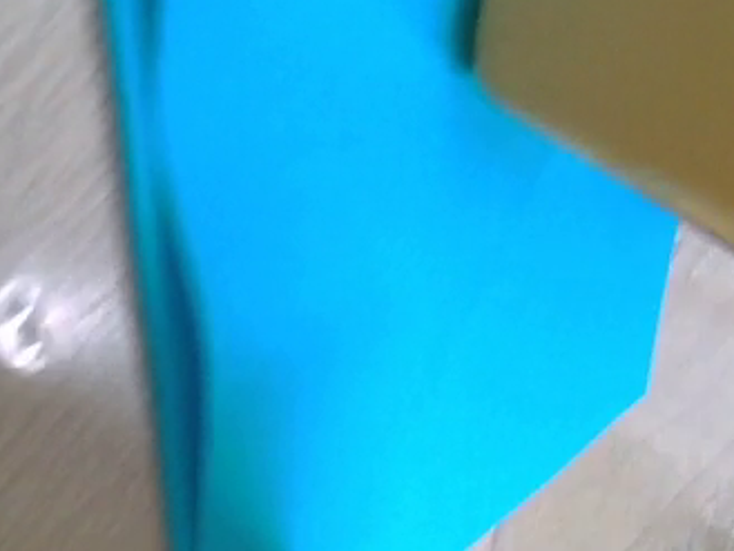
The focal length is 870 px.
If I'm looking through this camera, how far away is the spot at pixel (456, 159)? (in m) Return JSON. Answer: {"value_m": 0.089}
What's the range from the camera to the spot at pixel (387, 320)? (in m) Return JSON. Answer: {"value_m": 0.088}
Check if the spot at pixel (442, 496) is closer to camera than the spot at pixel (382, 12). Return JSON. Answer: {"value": false}
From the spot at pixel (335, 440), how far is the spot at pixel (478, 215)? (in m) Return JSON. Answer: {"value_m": 0.029}
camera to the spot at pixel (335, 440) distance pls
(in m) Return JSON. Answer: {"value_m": 0.088}
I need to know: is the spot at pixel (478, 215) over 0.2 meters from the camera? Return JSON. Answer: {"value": false}
